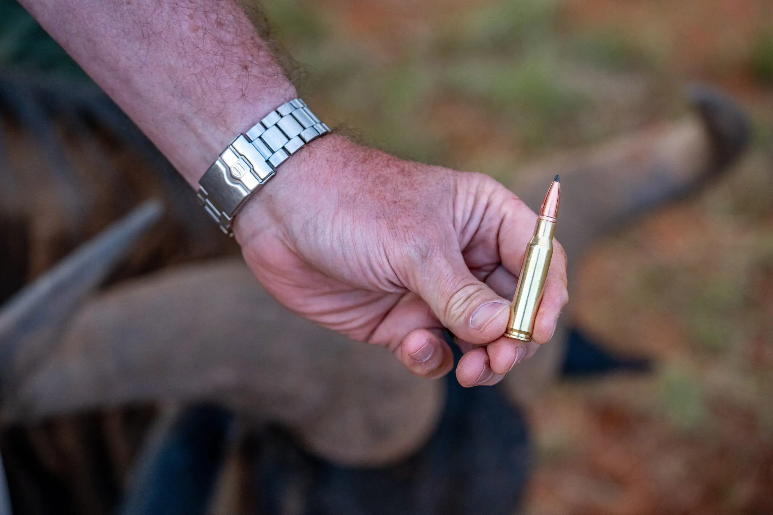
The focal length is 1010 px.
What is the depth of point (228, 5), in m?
0.474
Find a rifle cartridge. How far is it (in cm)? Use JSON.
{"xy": [534, 268], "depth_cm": 40.4}
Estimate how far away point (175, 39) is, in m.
0.457
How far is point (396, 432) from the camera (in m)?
0.597
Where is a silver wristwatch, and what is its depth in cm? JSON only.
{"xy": [256, 160], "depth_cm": 45.4}
